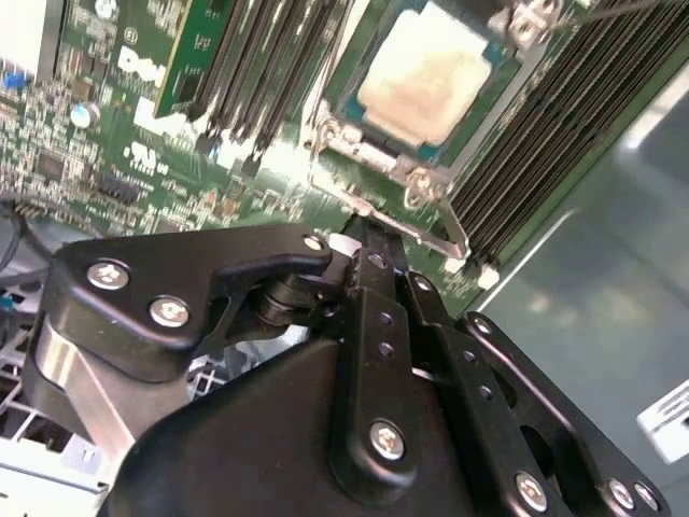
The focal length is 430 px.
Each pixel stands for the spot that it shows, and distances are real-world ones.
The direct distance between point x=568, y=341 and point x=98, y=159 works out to 22.0 centimetres.
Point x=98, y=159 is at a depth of 19.6 centimetres.
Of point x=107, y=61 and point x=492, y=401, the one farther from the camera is point x=107, y=61.
